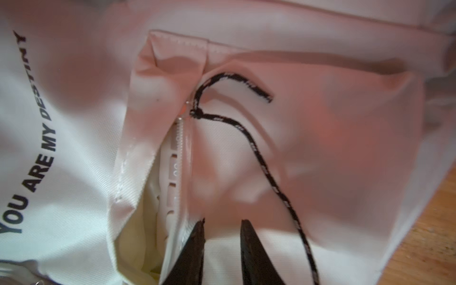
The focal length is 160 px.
1. offset fingertips→the bag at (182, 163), gripper frame, all three axes
Use mm. Use signs: + is right and up and forward.
-24, 28, 23
